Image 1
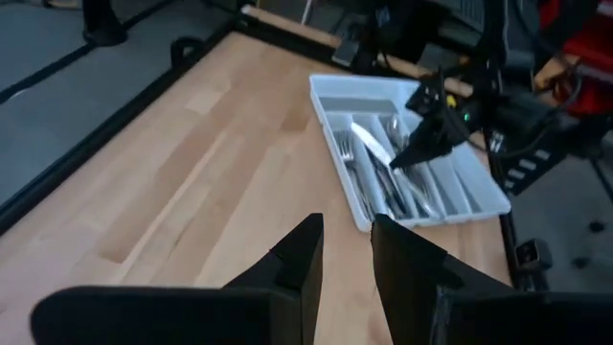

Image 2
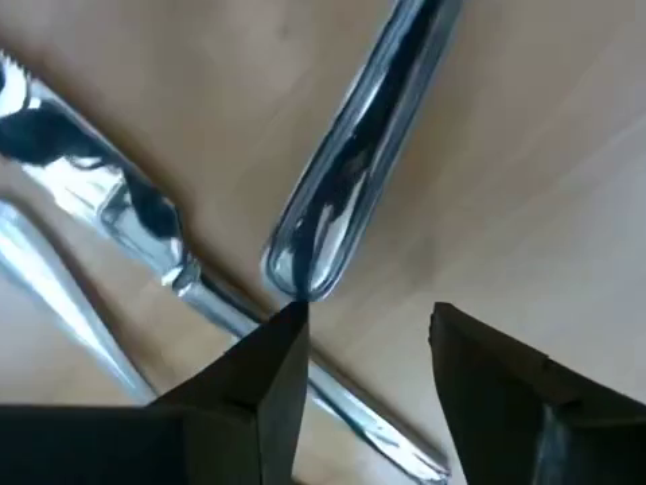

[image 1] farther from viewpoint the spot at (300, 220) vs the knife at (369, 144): the knife at (369, 144)
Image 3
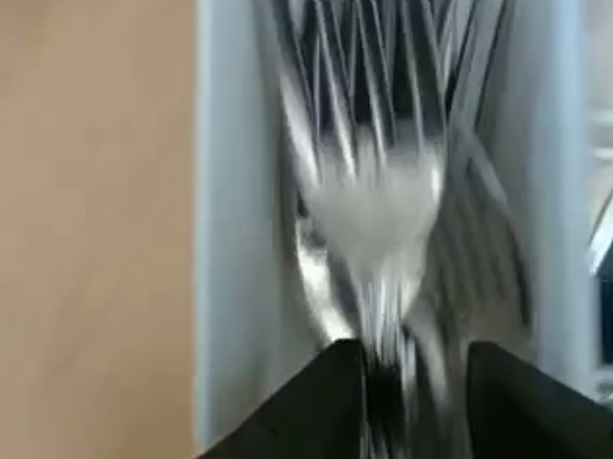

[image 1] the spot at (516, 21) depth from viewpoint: 450mm
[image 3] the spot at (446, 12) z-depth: 131mm
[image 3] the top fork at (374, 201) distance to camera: 125mm
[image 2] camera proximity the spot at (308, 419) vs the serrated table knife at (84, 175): the serrated table knife at (84, 175)
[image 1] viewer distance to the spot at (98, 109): 1696mm
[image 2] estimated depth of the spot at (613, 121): 92mm
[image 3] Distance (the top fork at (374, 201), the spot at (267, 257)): 24mm
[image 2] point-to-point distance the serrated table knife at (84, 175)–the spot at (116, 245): 20mm
